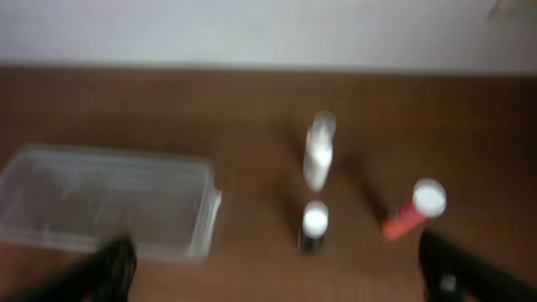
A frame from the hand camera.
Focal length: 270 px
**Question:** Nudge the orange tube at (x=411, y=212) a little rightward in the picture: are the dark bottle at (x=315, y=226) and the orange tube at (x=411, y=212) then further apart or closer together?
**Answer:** further apart

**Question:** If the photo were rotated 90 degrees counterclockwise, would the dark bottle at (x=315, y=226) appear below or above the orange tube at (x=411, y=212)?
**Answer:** below

